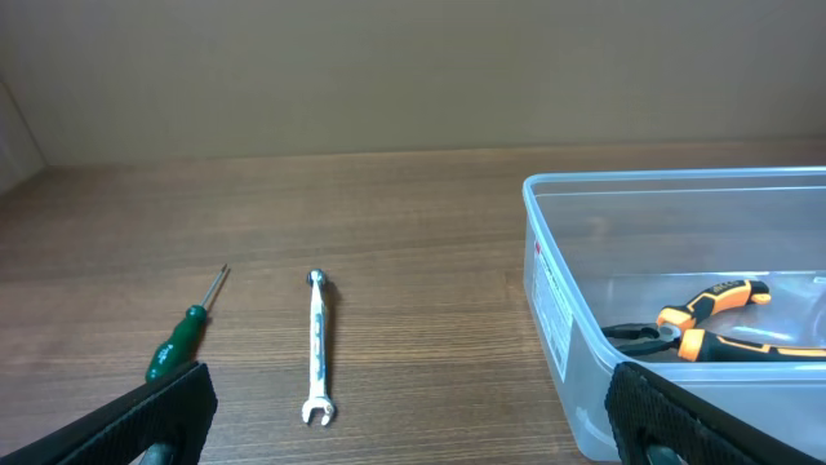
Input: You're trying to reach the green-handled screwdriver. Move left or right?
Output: Left.
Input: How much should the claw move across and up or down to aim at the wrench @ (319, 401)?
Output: 6.1 centimetres left / 14.4 centimetres down.
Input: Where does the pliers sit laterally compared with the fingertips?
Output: 19.3 centimetres right.
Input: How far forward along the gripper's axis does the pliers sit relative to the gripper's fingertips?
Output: 14.7 centimetres.
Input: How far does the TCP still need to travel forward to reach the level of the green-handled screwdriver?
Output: 16.1 centimetres.
